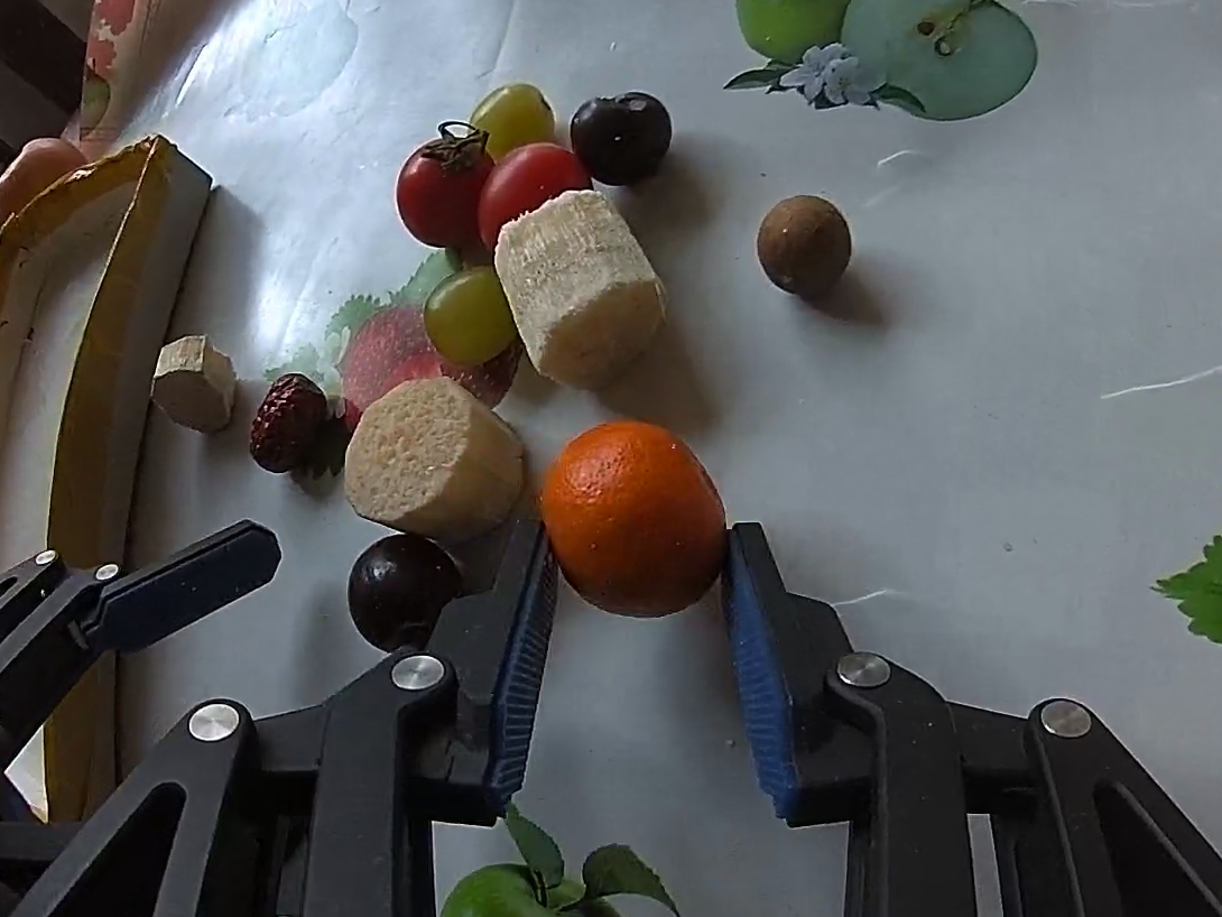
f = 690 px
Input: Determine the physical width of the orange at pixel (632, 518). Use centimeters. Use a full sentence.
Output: The breadth of the orange at pixel (632, 518) is about 2.9 centimeters.
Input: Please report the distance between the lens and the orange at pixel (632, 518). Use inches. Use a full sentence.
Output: The orange at pixel (632, 518) has a depth from the camera of 4.2 inches.
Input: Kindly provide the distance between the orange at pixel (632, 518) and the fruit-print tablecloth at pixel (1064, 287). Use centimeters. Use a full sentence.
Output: In the real scene, the orange at pixel (632, 518) and the fruit-print tablecloth at pixel (1064, 287) are separated by 11.1 centimeters, point to point.
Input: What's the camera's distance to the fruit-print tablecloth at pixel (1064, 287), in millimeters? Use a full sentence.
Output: The camera sees the fruit-print tablecloth at pixel (1064, 287) at a depth of 135 millimeters.
